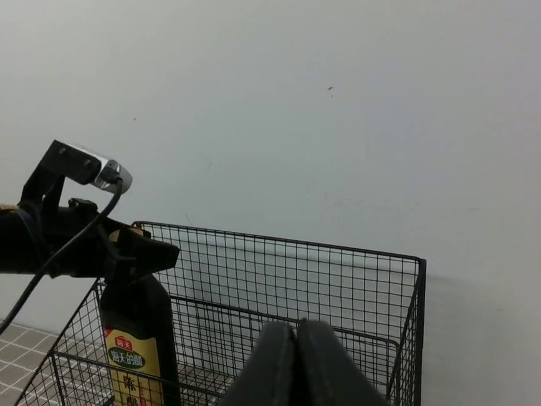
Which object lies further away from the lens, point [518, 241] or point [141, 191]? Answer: point [141, 191]
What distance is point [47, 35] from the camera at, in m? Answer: 0.761 m
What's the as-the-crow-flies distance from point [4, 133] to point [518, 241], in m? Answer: 0.728 m
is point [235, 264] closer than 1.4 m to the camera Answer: yes
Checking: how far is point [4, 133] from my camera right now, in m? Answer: 0.864 m
